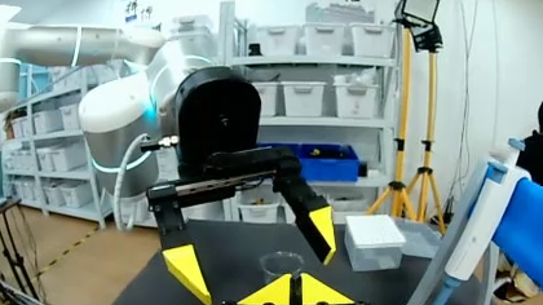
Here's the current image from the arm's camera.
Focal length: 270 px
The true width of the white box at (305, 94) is 0.8 feet.
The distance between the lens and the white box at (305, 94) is 5.7 feet.
